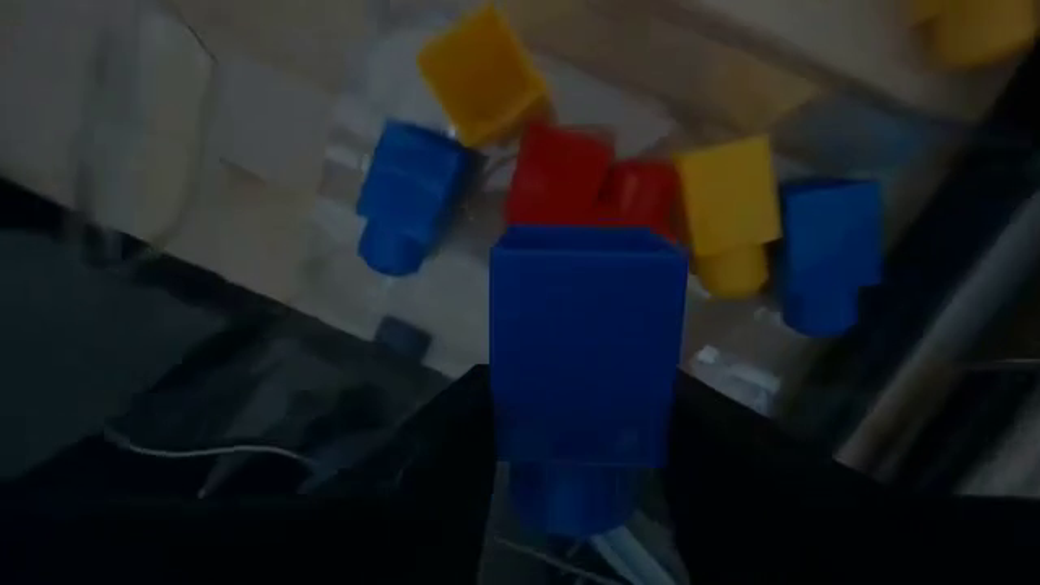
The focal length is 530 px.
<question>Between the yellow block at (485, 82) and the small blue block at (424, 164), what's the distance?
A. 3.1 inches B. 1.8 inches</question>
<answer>B. 1.8 inches</answer>
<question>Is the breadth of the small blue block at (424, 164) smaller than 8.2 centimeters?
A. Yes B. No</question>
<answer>A. Yes</answer>
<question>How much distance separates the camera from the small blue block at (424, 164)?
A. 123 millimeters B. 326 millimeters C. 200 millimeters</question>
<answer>C. 200 millimeters</answer>
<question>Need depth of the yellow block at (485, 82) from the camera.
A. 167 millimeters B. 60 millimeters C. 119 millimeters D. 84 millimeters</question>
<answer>A. 167 millimeters</answer>
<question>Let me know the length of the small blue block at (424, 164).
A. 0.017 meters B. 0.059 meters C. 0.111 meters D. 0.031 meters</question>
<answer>B. 0.059 meters</answer>
